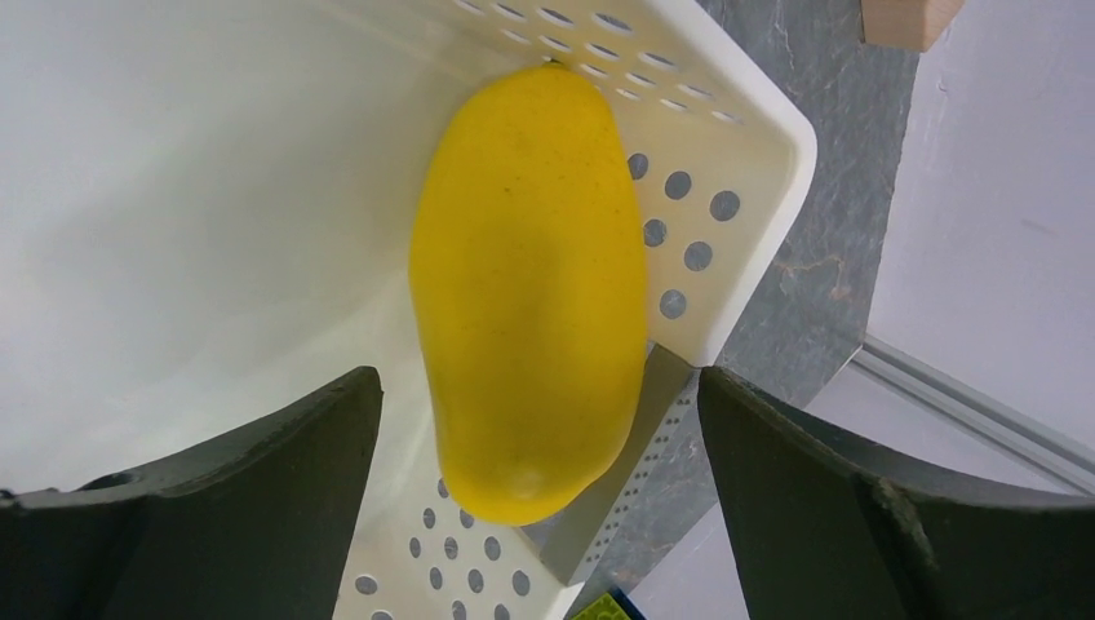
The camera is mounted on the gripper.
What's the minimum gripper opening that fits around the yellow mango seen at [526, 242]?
About 2.3 inches, judging by the image.

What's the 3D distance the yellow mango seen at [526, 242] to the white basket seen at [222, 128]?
Roughly 2.9 inches in a straight line.

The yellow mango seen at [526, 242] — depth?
About 4.9 inches from the camera.

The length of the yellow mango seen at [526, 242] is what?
Roughly 4.3 inches at its longest.

